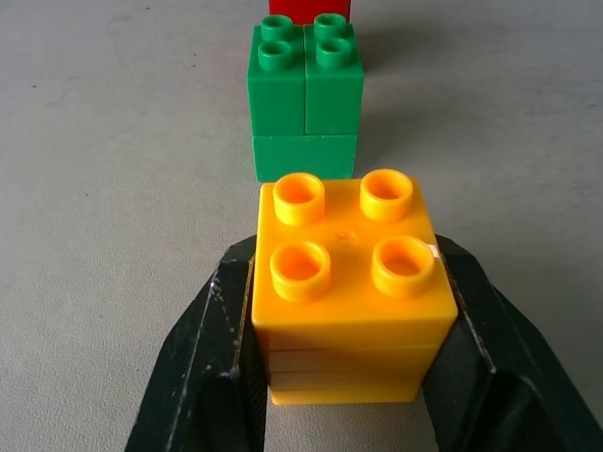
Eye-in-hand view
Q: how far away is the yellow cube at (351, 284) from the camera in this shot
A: 6.7 centimeters
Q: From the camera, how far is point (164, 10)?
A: 22.3 centimeters
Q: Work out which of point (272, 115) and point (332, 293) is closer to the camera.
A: Point (332, 293)
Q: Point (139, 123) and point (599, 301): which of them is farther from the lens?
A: Point (139, 123)
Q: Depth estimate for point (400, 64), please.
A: 17.9 centimeters
